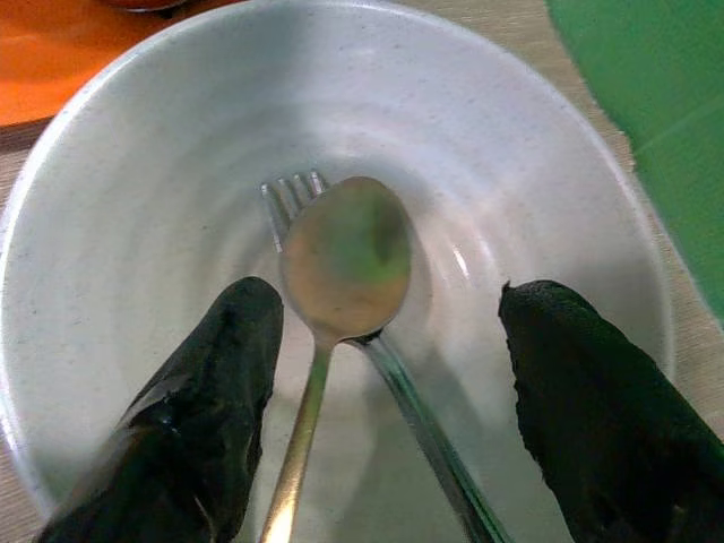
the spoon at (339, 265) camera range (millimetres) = 138
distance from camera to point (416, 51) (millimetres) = 134
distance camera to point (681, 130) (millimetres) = 185
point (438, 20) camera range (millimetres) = 129
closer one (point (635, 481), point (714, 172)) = point (635, 481)
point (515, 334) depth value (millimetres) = 96
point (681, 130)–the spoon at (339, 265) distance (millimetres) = 155
